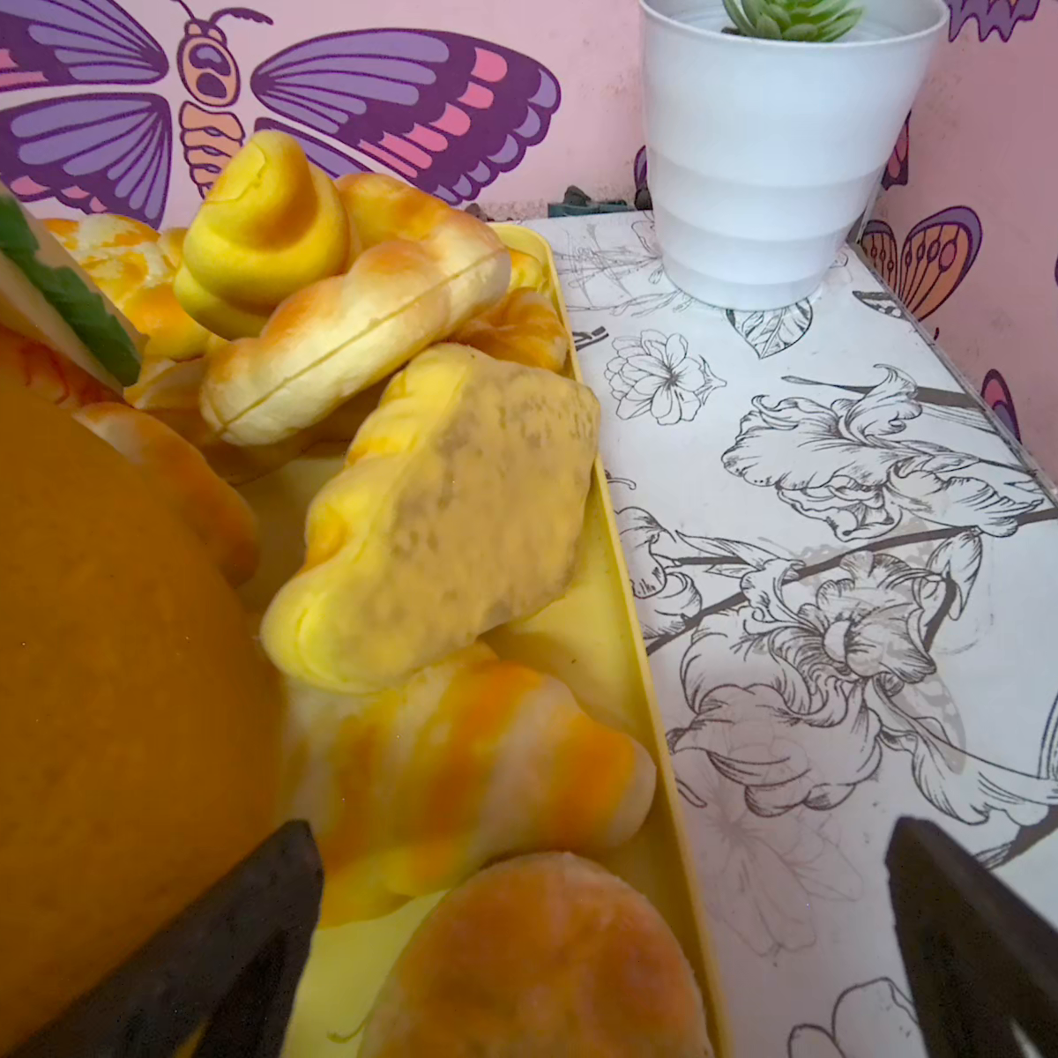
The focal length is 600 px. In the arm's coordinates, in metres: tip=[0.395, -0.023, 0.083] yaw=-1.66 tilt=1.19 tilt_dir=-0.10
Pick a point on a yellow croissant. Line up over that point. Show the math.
Yellow croissant: at (459, 769)
Spot straight below the gripper: (606, 908)
Offset right in the image ≈ -0.033 m
Offset up in the image ≈ 0.025 m
Image right, in the arm's axes = (cos(yaw), sin(yaw)) = (cos(-1.66), sin(-1.66)) = (-0.089, -0.996)
Image up, in the arm's axes = (-sin(yaw), cos(yaw)) = (0.996, -0.089)
Move = offset right × image right + offset up × image up = -0.033 × (-0.089, -0.996) + 0.025 × (0.996, -0.089) = (0.028, 0.031) m
Goal = tip + move = (0.395, -0.023) + (0.028, 0.031) = (0.423, 0.008) m
Length of the move = √(0.028² + 0.031²) = 0.042 m
Lined up before moving (within 0.02 m)? 0.042 ≥ 0.02, so no
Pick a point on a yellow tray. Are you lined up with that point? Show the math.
Yellow tray: at (577, 641)
Spot straight below the gripper: (606, 908)
Offset right in the image ≈ -0.009 m
Offset up in the image ≈ 0.077 m
Image right, in the arm's axes = (cos(yaw), sin(yaw)) = (cos(-1.66), sin(-1.66)) = (-0.089, -0.996)
Image up, in the arm's axes = (-sin(yaw), cos(yaw)) = (0.996, -0.089)
Move = offset right × image right + offset up × image up = -0.009 × (-0.089, -0.996) + 0.077 × (0.996, -0.089) = (0.077, 0.002) m
Goal = tip + move = (0.395, -0.023) + (0.077, 0.002) = (0.472, -0.021) m
Length of the move = √(0.077² + 0.002²) = 0.077 m
Lined up (within 0.02 m)? 0.077 ≥ 0.02, so no
